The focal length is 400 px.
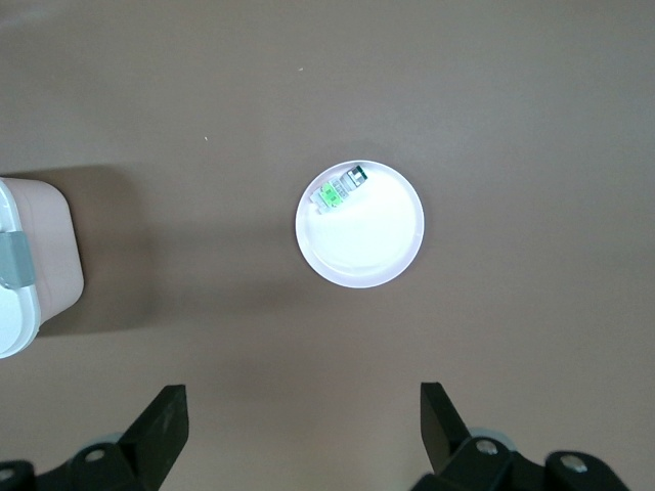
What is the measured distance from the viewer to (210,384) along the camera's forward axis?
2.089ft

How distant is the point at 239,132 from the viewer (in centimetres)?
56.8

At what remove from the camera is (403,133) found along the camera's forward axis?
1.843 feet

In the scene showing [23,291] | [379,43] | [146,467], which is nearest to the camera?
[146,467]

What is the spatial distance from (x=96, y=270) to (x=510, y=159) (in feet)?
2.105

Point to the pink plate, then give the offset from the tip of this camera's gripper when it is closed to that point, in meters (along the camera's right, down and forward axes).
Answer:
(368,246), offset (0.069, -0.061, 0.423)

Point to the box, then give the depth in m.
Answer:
(31, 266), 0.461 m

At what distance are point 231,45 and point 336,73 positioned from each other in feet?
0.493

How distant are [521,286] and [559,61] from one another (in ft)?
1.053

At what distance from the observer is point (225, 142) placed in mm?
571

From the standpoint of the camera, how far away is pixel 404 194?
1.871 ft

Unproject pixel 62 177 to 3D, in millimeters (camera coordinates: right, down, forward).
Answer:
(-398, -104, 586)

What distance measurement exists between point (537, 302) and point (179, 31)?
2.142 feet

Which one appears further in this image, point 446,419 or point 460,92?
point 460,92

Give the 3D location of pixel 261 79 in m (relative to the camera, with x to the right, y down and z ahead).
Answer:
(-0.096, -0.236, 0.555)

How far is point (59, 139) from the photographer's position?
576 mm

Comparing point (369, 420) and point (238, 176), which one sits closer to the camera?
point (238, 176)

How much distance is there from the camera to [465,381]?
0.623 metres

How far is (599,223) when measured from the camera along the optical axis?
22.63 inches
